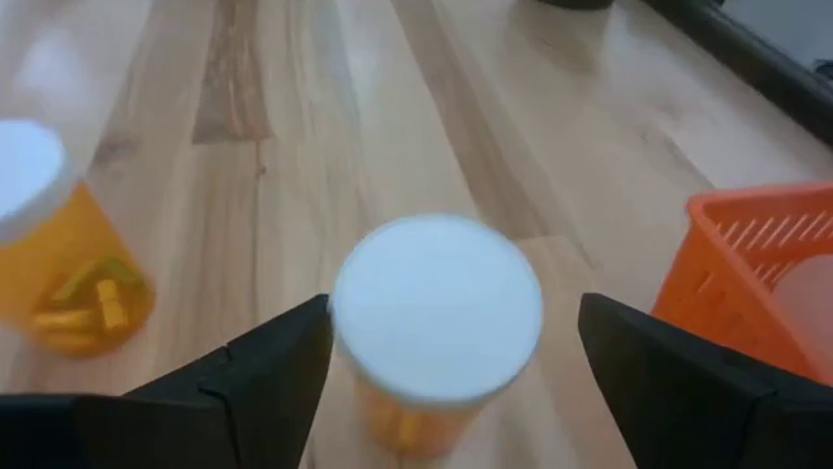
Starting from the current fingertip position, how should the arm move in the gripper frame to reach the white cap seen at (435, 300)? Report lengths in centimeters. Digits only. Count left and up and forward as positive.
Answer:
0.7, 1.2, -1.7
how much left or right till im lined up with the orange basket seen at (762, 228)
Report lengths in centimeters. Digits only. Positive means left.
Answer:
-10.5
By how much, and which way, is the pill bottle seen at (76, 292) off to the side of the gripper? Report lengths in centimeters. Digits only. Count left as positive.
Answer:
11.2
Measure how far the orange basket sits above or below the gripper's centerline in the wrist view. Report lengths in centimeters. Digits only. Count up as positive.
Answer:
0.9
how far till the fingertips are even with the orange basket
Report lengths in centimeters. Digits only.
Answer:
3.8
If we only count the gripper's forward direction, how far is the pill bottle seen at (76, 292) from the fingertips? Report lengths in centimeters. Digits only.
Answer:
1.5
